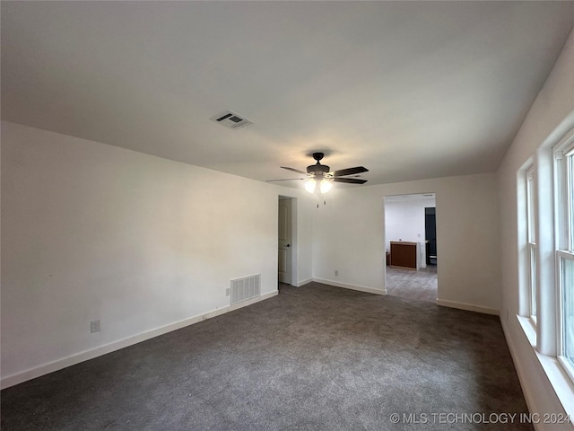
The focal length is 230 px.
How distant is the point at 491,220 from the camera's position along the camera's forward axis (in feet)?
12.8

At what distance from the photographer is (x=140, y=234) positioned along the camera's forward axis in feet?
9.77

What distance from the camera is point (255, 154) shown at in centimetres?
293

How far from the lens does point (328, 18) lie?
1.01 meters

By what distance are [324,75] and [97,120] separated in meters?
2.01

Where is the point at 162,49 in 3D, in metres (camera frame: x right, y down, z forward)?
(-0.64, -0.85, 1.20)

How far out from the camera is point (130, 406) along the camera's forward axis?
188 centimetres

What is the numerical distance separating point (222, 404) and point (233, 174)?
3.19m

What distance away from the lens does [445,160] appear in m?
3.20

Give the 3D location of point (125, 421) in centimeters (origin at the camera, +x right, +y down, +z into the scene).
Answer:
(-120, 153, 174)

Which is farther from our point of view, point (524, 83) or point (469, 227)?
point (469, 227)

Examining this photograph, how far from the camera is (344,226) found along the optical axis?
18.4ft

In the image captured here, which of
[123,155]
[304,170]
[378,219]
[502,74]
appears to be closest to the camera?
[502,74]

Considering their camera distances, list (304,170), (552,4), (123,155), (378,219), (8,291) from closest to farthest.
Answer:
1. (552,4)
2. (8,291)
3. (123,155)
4. (304,170)
5. (378,219)

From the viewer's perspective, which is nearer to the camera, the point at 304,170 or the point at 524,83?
the point at 524,83

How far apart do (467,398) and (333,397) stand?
1.13m

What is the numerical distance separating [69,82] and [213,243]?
2.68 meters

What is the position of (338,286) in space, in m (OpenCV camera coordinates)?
(1.23, 1.70, 5.60)

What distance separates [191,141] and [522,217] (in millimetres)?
3483

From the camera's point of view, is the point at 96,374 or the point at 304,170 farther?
the point at 304,170

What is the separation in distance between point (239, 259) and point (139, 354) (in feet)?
6.39

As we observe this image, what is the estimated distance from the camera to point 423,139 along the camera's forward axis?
7.93ft

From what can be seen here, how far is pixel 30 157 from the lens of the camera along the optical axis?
223 cm
